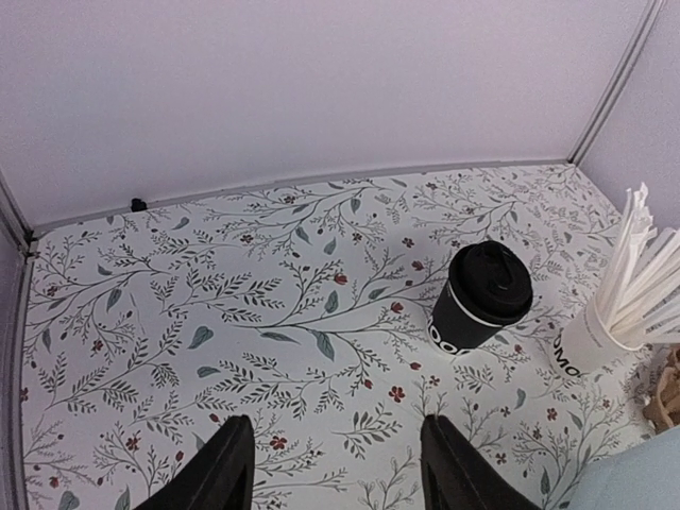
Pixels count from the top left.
[request] How far apart are point <533, 392> and point <106, 48> in real space, point to point? (Unit: inches) Answer in JSON.
[reply] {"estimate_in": 24.5}
[request] i need the depth for point <565, 216>
(Unit: inches) Answer in JSON.
[reply] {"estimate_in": 23.8}
[request] What distance is point <411, 384> from the camera at? (Unit: inches) Answer in JSON.
[reply] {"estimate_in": 13.9}
